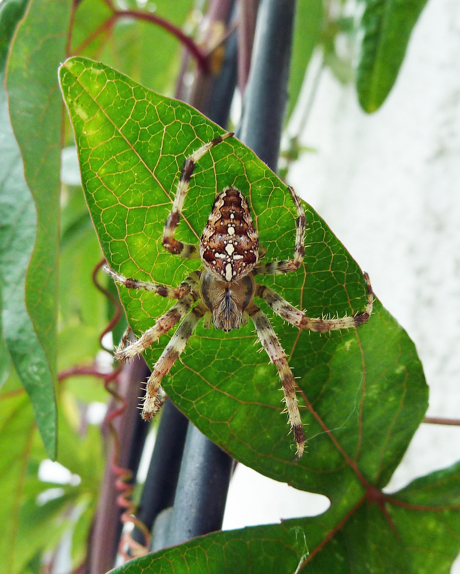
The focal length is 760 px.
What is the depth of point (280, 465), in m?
0.07
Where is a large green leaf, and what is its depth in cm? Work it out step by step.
Position in the image: (222, 364)
Opposite edges: (73, 58), (383, 543)
Size in pixels = √((383 − 73)² + (543 − 58)²) = 576 px
Physical size ≈ 5.2 cm
Distance from the camera = focal length × physical size / size in pixels = 760 × 5.2 / 576 = 6.9 cm
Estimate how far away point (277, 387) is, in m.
0.07
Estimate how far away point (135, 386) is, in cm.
9.7
